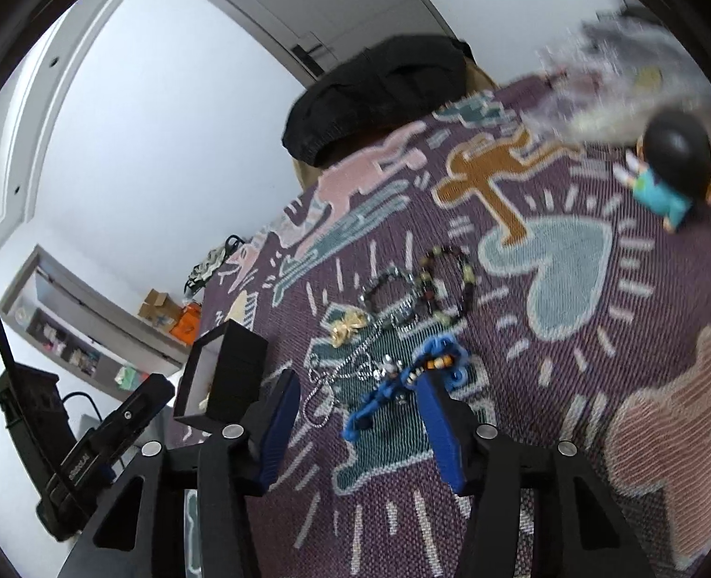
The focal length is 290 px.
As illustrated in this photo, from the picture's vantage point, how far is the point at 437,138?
14.23 inches

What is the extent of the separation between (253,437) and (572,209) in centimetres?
25.4

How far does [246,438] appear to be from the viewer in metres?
0.07

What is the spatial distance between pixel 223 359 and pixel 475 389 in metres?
0.24

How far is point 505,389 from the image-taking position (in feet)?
0.48

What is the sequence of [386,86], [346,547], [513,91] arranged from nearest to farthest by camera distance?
1. [346,547]
2. [513,91]
3. [386,86]

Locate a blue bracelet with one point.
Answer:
[398, 384]

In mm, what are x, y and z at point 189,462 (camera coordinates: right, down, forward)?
(-49, 50, 63)

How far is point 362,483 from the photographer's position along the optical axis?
6.46 inches

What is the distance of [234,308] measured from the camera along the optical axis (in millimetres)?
463

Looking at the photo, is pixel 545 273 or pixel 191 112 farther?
pixel 191 112

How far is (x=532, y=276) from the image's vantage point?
175 millimetres

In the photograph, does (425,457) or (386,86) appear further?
(386,86)

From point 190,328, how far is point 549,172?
9.060 ft

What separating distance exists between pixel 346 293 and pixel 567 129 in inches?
10.99

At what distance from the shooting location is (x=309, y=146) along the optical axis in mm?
566

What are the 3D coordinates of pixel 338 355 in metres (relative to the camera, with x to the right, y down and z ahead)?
(-0.015, 0.059, 0.251)

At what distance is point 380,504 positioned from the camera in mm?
148

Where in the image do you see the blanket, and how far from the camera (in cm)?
(584, 356), 12.4 cm
